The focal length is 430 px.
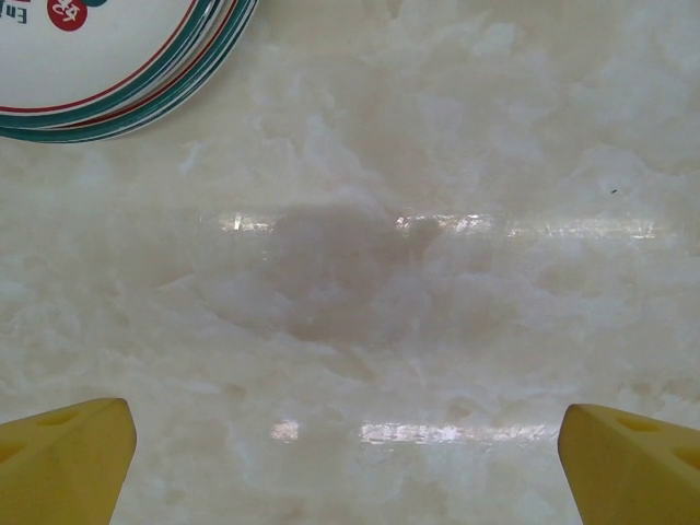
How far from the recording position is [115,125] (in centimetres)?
18.0

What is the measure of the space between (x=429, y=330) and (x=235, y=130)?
0.139m

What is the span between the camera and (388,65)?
199 millimetres

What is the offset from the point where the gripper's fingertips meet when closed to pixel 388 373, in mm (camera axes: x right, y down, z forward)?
(24, 23, 135)

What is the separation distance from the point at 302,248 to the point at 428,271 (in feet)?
0.211

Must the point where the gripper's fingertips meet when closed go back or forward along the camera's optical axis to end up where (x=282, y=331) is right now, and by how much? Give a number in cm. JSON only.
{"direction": "forward", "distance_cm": 13.3}

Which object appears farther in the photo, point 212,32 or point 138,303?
point 138,303

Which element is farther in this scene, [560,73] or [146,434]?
[146,434]

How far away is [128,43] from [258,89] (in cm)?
5.6

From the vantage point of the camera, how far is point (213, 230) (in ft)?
0.712

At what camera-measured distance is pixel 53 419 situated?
8.1cm

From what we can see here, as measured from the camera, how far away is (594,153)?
203 mm

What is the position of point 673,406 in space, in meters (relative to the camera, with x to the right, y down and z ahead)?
(0.176, 0.075, 0.226)

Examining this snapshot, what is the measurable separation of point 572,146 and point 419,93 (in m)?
0.077

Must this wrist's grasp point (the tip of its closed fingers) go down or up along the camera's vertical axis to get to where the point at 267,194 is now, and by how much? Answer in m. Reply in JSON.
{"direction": "up", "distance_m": 0.070}

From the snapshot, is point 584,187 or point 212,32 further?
point 584,187

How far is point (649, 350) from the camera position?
0.725 ft

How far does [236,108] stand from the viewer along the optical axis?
0.673 feet

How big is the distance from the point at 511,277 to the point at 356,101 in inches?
4.54

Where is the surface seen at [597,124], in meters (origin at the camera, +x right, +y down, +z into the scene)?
(0.120, -0.067, 0.200)

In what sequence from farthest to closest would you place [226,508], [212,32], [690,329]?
[226,508] > [690,329] > [212,32]

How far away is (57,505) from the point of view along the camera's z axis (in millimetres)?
72

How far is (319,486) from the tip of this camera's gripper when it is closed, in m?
0.176

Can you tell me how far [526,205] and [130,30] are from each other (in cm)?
19.2

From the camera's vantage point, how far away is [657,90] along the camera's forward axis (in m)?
0.196

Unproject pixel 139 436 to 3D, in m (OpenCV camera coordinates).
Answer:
(-0.115, 0.097, 0.242)

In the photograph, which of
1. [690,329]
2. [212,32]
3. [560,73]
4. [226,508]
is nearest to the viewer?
[212,32]
